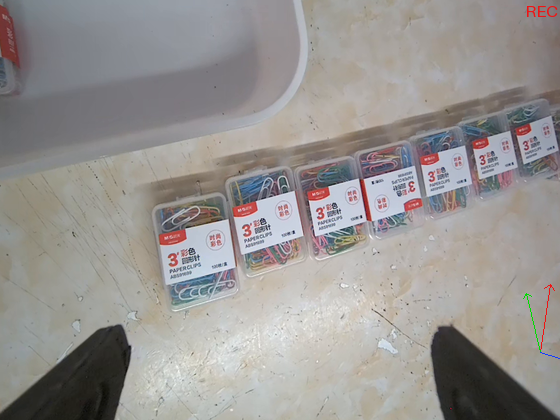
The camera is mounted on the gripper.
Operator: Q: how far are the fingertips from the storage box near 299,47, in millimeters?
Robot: 161 mm
